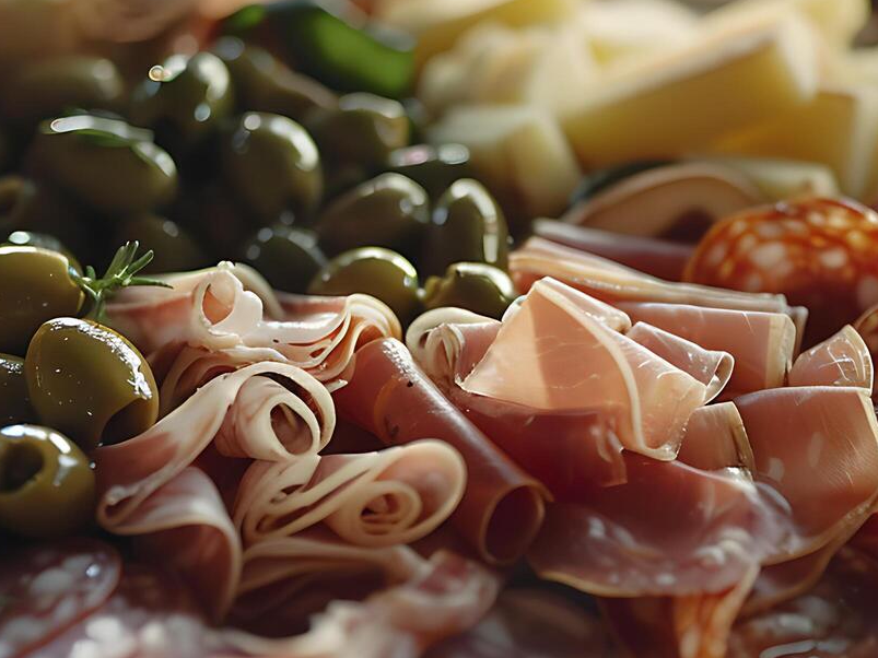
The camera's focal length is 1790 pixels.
(1) Looking at the wedge of cheese at (694, 94), how wide is it?
Solution: 19 mm
(2) I'd like the distance from the camera to the wedge of cheese at (694, 94).
Solution: 349 mm
